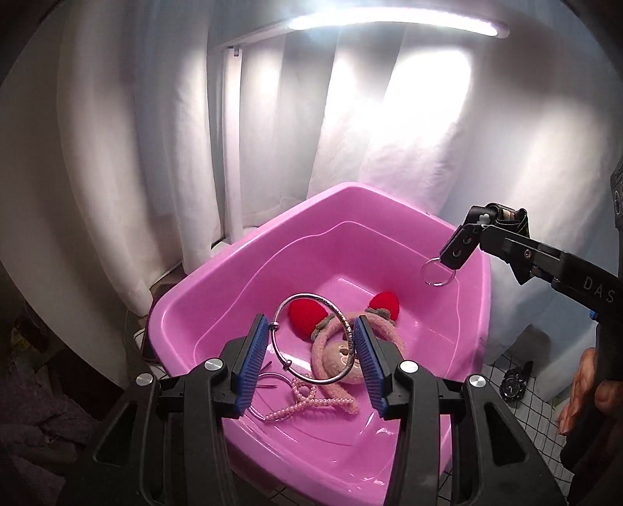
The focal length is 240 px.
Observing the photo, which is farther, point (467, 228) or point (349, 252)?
point (349, 252)

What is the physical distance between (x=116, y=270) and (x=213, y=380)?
32.7cm

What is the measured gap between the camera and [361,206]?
1.219 ft

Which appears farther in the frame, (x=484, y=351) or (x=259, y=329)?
(x=484, y=351)

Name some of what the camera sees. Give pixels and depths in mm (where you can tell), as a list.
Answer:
- black wristwatch (513, 383)
- silver key ring (437, 272)
- pink plastic tub (463, 311): 244 mm
- bright strip lamp (393, 15)
- thin silver metal bangle (311, 338)

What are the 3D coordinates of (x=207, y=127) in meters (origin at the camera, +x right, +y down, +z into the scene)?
(-0.158, -0.202, 0.296)

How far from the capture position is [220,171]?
1.215 feet

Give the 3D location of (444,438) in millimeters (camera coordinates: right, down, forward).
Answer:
(92, 123, 111)

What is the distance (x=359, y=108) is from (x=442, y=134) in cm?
15.6

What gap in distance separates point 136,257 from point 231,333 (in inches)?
9.57

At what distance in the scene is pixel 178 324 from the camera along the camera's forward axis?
6.90 inches

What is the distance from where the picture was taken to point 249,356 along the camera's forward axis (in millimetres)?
85

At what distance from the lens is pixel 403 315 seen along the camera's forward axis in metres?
0.406

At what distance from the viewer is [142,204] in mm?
315

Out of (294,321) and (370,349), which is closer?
(370,349)

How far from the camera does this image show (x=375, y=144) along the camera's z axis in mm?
315

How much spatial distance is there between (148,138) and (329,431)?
48.5 centimetres

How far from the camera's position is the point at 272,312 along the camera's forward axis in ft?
1.078
